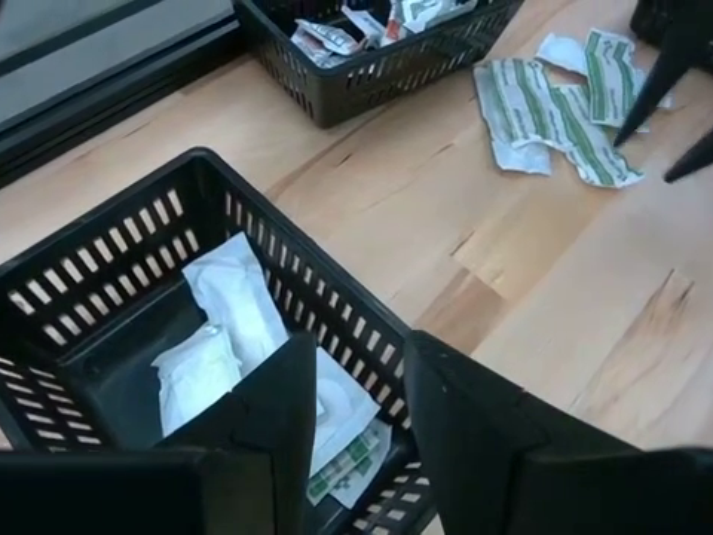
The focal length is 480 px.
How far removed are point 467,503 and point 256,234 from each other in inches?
5.61

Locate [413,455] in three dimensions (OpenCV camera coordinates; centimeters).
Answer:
(2.1, 7.1, 18.2)

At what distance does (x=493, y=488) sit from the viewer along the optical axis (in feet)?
0.215

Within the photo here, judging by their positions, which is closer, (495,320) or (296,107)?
(495,320)

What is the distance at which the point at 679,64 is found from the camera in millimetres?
239

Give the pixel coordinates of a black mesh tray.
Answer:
(109, 320)

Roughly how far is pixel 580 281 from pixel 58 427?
234mm

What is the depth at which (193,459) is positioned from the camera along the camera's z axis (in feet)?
0.111

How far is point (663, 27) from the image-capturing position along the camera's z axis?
0.334m

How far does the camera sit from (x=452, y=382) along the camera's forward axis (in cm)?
7.9

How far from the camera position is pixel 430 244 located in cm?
24.7

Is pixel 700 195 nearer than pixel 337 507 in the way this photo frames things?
No

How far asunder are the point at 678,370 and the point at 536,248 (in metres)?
0.081

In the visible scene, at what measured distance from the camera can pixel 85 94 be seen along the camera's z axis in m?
0.255

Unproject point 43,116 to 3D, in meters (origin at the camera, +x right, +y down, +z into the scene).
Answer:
(-0.167, -0.081, 0.244)

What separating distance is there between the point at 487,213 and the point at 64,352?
0.702ft

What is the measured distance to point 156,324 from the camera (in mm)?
208

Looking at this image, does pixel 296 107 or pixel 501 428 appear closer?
pixel 501 428
